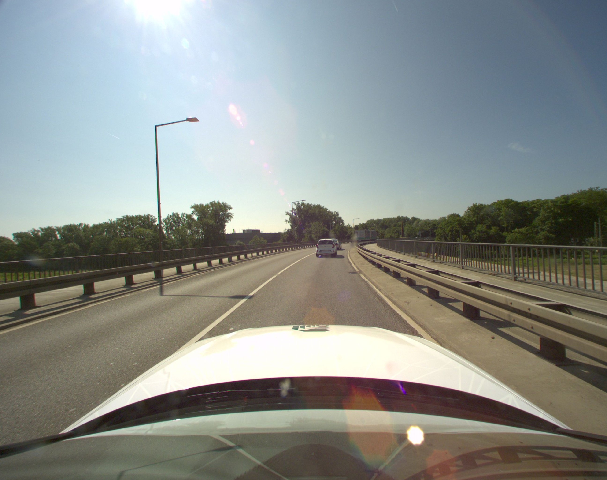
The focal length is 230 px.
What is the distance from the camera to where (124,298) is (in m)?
6.15

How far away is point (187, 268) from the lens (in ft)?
40.3

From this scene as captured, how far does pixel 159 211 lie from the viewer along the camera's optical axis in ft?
44.4

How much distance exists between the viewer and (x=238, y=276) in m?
9.56

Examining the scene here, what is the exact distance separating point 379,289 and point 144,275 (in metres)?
9.93

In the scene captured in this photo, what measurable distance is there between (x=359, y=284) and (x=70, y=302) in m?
7.80

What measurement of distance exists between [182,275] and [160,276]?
81 centimetres

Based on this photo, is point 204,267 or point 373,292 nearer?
point 373,292

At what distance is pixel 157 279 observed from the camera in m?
8.88

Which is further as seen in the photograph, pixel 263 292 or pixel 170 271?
pixel 170 271

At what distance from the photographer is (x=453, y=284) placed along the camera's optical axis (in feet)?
12.5

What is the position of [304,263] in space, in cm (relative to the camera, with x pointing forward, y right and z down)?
(1433, -23, 151)

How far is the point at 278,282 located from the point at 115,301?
448 centimetres

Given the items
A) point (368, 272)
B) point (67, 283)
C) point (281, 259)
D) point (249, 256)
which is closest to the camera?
point (67, 283)

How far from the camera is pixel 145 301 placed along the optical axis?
5778 mm

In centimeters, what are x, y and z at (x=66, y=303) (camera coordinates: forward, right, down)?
(556, -590, 156)

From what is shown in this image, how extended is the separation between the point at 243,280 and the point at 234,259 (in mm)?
9081

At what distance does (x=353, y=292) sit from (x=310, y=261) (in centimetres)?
864

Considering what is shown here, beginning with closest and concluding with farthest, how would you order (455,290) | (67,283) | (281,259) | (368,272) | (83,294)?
(455,290) < (67,283) < (83,294) < (368,272) < (281,259)

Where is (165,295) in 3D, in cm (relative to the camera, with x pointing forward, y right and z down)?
(647, -406, 160)

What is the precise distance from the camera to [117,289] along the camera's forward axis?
709 cm

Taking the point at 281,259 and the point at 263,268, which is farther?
the point at 281,259

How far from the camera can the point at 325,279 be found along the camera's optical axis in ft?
28.0
